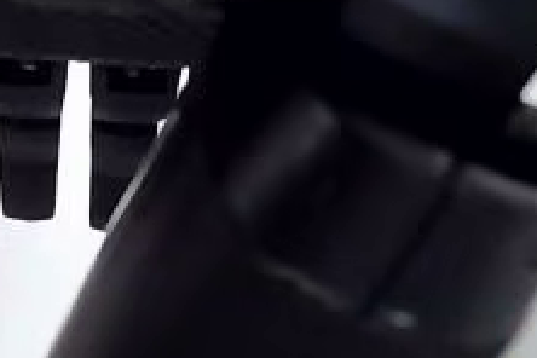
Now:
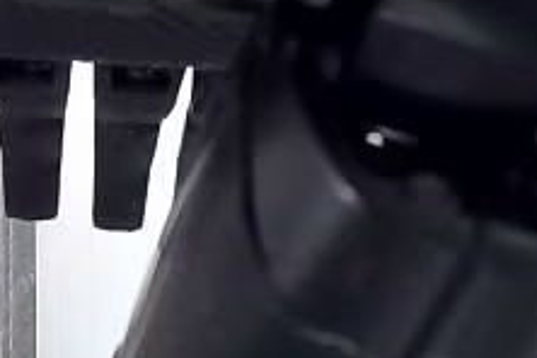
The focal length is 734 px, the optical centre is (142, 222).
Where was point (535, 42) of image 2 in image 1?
on the gripper
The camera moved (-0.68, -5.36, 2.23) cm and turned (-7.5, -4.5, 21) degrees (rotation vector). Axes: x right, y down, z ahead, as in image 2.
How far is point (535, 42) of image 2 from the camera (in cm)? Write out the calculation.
Same point in image 1: it moves with the camera, so can't triangulate
Estimated depth ≈ 5.3 cm
